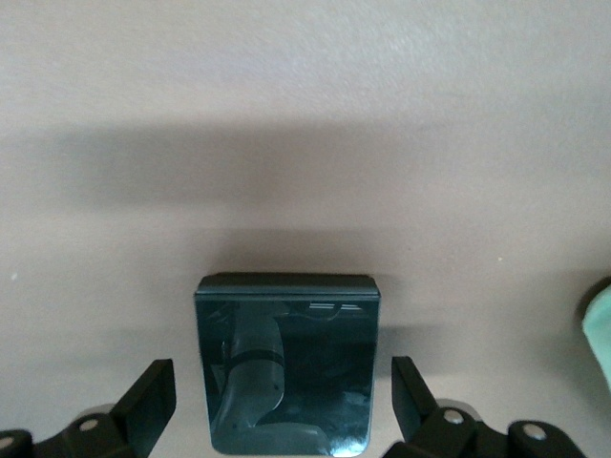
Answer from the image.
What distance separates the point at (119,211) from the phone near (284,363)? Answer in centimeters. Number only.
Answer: 8.9
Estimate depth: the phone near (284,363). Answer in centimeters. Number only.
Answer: 14.7
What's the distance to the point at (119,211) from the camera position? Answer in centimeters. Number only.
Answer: 14.5
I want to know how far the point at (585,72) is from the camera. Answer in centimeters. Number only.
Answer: 12.8
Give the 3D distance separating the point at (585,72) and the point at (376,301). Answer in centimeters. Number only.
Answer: 10.9
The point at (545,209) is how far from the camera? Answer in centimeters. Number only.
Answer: 14.4
